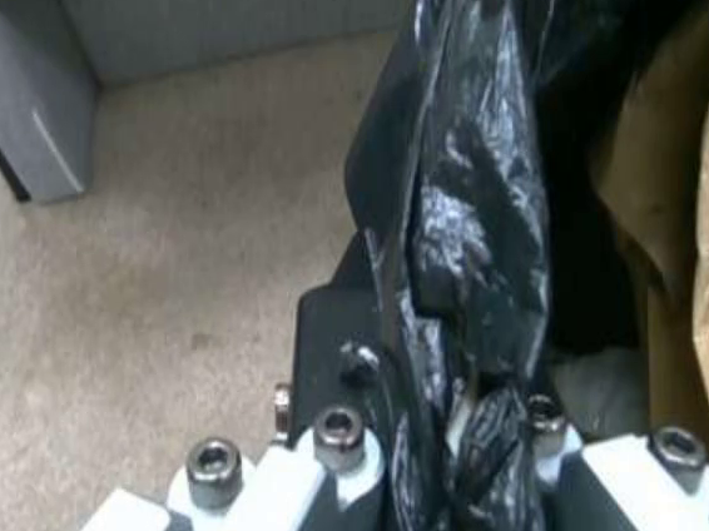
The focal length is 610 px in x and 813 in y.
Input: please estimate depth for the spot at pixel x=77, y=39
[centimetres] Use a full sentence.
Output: The distance from the camera to the spot at pixel x=77, y=39 is 53.6 cm.
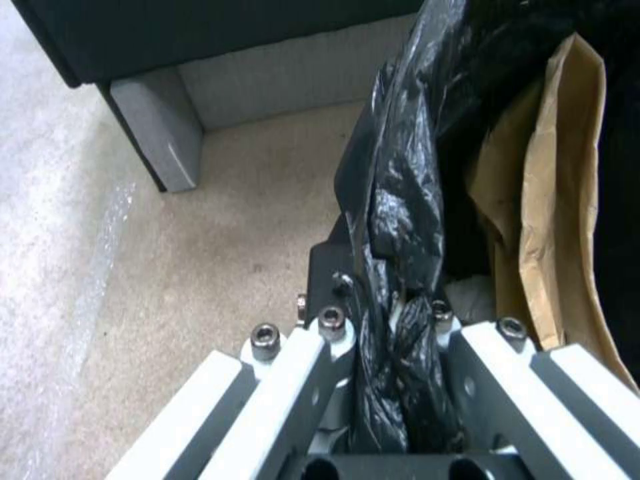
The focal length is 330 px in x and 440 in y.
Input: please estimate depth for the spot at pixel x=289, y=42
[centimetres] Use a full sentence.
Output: The distance from the camera to the spot at pixel x=289, y=42 is 48.4 cm.
